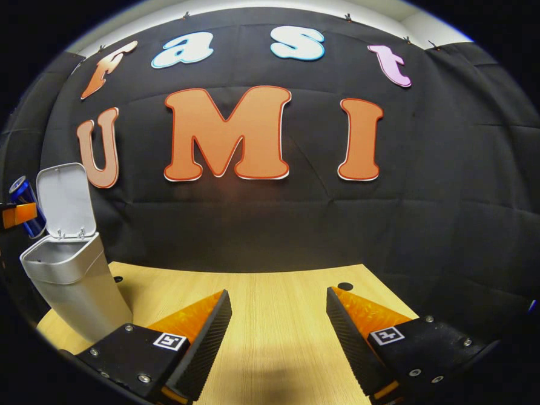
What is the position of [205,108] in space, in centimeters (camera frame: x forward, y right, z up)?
(48.0, -18.7, 31.4)

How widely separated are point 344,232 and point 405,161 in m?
0.387

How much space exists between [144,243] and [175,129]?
462 millimetres

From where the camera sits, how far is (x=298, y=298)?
1.706 feet

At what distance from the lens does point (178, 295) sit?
0.492m

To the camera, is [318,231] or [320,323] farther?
[318,231]

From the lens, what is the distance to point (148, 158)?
509 mm

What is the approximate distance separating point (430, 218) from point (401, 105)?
527mm

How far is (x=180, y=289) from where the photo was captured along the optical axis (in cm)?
52.6

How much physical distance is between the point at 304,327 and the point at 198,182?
0.547 m

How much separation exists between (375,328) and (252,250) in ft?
1.893

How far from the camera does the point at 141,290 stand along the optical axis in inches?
18.80

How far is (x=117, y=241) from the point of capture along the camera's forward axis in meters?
0.571

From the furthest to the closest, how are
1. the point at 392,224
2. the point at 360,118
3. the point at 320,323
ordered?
the point at 392,224 > the point at 360,118 > the point at 320,323

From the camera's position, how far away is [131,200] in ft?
1.770

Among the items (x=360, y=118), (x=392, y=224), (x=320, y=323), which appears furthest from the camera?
(x=392, y=224)

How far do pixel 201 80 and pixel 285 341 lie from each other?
843 millimetres

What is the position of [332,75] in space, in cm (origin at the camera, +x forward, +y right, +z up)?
(48.2, 20.4, 47.4)

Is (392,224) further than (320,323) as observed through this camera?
Yes

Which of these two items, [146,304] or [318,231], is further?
[318,231]

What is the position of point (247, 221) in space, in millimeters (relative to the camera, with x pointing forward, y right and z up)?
(595, -69, -68)

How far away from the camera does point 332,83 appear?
1.605 ft

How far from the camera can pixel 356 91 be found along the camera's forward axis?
50.0cm
